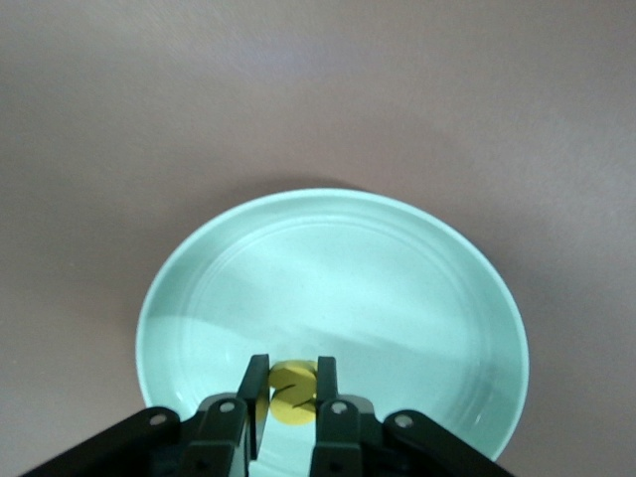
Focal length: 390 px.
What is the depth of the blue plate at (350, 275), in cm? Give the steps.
Physical size ≈ 18.4 cm
Edges: (150, 289), (525, 337)
Size in the image = √((525 - 150)² + (337 - 289)²) = 378 px
Depth = focal length × physical size / size in the image = 390 × 18.4 / 378 = 19.0 cm
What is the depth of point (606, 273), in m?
0.198
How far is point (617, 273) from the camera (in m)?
0.197
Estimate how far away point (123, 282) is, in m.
0.218
